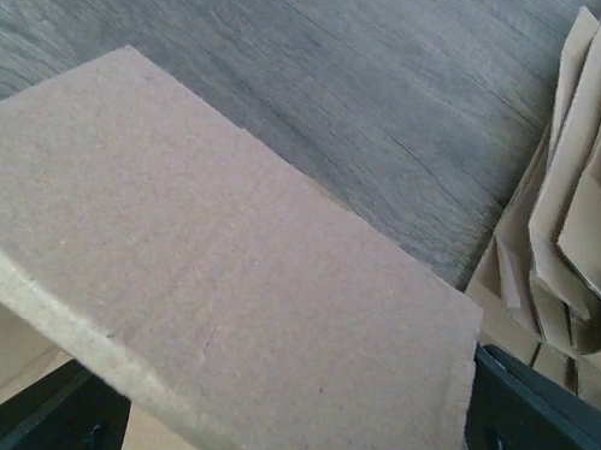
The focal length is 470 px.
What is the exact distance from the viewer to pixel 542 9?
0.388m

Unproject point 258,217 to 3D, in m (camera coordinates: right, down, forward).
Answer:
(-0.007, -0.001, 0.080)

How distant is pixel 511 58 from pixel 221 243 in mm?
363

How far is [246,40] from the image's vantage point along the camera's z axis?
0.993 ft

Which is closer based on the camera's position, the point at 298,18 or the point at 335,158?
the point at 335,158

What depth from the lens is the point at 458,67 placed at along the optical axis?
34.4 cm

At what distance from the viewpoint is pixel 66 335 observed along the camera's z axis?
0.187ft

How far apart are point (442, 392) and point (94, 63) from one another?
0.083 meters

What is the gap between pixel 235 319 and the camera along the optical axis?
6.7cm

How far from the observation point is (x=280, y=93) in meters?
0.298

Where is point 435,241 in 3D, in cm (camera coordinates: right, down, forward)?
(8.4, 1.0, 29.7)

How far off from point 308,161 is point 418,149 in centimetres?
7.8

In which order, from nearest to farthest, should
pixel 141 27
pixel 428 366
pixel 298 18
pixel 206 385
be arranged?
pixel 206 385
pixel 428 366
pixel 141 27
pixel 298 18

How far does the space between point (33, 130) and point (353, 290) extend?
57 millimetres

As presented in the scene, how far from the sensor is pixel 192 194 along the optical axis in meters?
0.075

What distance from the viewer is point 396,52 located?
33.3 centimetres

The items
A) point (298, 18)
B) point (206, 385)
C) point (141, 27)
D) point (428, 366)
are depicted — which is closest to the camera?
point (206, 385)

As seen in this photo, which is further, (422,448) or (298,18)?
(298,18)

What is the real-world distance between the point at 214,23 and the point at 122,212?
0.269 metres

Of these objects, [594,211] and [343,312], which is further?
[594,211]

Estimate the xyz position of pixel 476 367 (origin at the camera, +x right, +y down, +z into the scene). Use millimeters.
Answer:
(34, 28, 93)

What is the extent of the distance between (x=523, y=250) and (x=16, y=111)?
10.96 inches

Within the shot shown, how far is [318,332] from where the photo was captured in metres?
0.073
